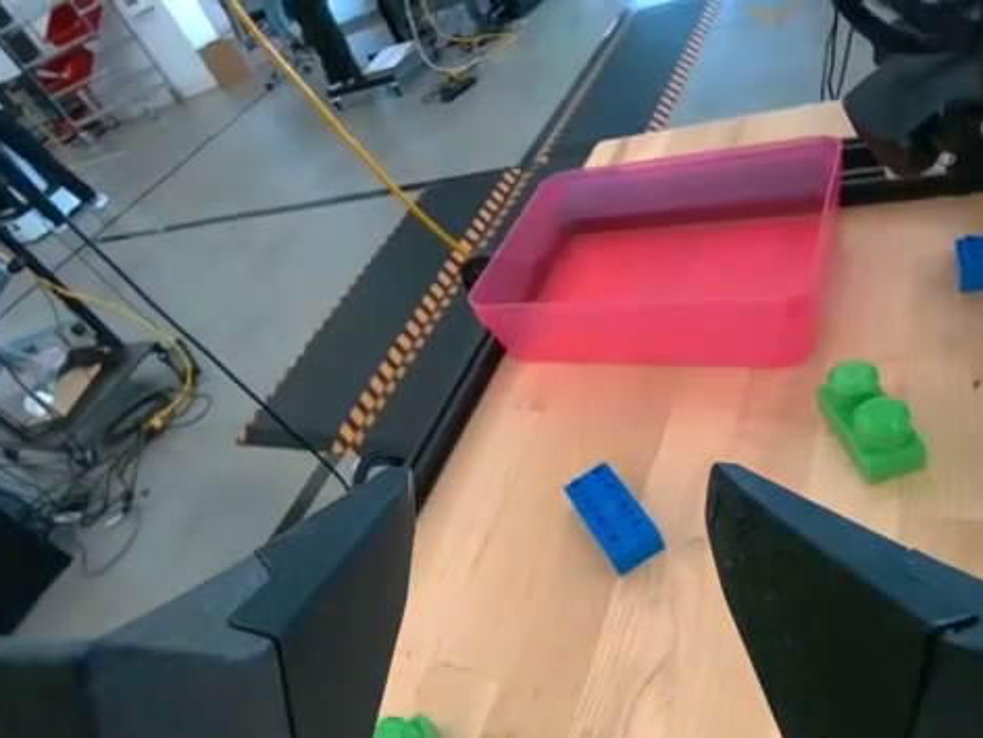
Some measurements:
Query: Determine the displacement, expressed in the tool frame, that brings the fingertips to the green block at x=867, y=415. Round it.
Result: right by 18 centimeters, down by 8 centimeters, forward by 23 centimeters
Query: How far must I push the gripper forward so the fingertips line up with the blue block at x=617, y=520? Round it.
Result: 24 centimeters
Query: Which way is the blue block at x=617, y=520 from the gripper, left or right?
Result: right
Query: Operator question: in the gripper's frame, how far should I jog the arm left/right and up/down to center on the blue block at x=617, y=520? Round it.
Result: right by 5 centimeters, down by 15 centimeters
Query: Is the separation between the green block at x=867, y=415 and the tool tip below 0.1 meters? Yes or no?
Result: no
